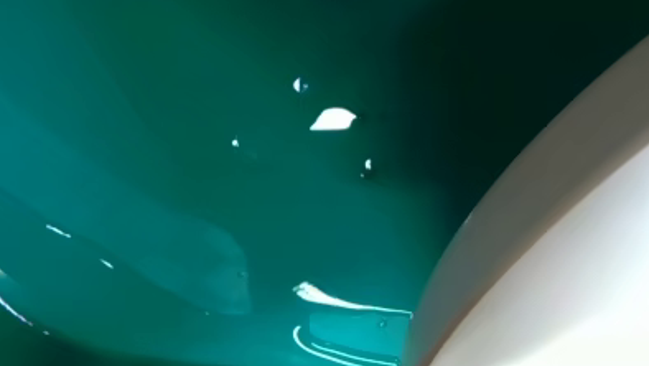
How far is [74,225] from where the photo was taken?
12.8cm

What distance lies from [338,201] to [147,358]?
0.083 metres

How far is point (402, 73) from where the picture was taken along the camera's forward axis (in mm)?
94

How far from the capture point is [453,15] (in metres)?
0.086

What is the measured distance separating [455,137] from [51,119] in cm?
7.7

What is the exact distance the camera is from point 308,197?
11.4cm

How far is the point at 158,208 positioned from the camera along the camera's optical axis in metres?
0.122

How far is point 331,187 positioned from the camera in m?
0.112

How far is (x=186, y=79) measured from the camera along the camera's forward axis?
3.92 inches

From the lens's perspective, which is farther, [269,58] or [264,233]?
[264,233]

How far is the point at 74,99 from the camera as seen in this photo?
0.105 metres

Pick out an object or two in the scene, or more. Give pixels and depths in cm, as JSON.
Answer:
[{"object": "wet tray", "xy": [109, 164], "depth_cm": 11.5}]

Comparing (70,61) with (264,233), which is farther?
(264,233)

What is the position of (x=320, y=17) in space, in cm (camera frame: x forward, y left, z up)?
(8.9, 0.0, 2.7)

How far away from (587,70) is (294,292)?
0.279 feet

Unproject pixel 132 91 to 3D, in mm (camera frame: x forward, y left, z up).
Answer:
(103, 34, 16)

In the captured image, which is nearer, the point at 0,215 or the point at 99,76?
the point at 99,76

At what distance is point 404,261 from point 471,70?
0.166 ft
